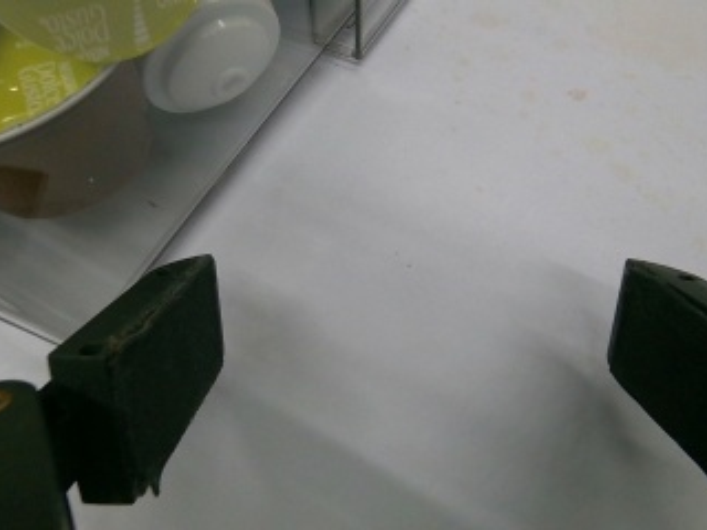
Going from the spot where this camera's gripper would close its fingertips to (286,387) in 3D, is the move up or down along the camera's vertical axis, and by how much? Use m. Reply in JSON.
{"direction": "down", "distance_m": 0.021}

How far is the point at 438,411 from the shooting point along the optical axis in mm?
104

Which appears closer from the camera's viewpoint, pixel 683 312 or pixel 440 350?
pixel 683 312

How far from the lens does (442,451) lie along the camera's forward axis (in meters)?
0.100

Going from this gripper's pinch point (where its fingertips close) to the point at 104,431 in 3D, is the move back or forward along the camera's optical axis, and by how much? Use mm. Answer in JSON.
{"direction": "back", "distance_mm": 49}

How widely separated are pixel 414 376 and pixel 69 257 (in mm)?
90

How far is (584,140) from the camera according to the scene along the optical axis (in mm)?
139

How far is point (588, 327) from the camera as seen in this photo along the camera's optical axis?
11.2 cm

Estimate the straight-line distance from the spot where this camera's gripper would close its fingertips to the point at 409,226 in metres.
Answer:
0.022

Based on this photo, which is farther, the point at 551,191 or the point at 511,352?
the point at 551,191

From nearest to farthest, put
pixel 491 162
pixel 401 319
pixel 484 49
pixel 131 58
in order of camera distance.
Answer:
pixel 131 58 → pixel 401 319 → pixel 491 162 → pixel 484 49

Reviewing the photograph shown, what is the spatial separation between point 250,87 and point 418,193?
0.195 feet

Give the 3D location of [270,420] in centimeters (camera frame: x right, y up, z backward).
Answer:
(-1.8, -3.3, -10.4)

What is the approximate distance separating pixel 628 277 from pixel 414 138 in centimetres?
7.6

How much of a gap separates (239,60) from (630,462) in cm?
12.6

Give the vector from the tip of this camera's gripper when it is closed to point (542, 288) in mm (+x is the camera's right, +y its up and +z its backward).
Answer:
(33, 1, -5)

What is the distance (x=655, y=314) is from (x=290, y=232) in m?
0.084

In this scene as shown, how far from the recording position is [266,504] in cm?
9.6

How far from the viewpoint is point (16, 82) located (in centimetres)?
8.1

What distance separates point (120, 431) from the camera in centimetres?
6.3

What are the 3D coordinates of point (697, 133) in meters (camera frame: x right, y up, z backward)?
(0.104, 0.040, -0.140)

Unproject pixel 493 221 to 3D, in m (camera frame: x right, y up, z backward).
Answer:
(0.037, 0.011, -0.126)

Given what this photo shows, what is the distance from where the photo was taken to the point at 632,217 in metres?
0.126

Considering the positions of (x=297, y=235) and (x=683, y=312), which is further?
(x=297, y=235)

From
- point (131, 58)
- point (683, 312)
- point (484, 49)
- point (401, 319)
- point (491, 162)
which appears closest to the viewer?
point (683, 312)

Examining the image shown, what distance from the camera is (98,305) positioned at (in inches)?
4.61

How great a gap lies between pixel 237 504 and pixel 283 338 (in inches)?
1.38
